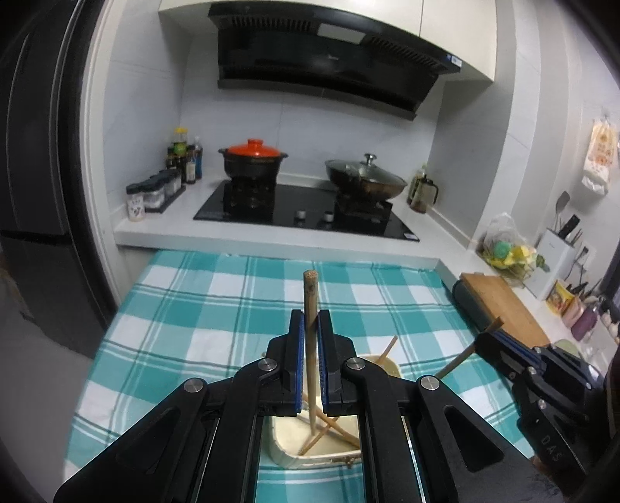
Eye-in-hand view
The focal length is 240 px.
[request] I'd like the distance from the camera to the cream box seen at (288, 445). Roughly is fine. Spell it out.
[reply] two hundred fifty-five millimetres
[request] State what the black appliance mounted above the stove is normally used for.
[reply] It draws away smoke, steam and cooking smells.
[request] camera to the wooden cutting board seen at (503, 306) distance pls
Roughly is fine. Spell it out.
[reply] four hundred eighty-one millimetres
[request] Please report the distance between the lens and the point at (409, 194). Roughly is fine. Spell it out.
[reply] one thousand one hundred fifty-nine millimetres
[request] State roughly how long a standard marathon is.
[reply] about 42 kilometres
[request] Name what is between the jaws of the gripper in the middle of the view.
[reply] a wooden stick
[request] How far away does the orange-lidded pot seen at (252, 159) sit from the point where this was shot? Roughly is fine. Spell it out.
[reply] seven hundred six millimetres
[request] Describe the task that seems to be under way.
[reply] Wooden sticks seem to be being moved into or out of a container on the table.
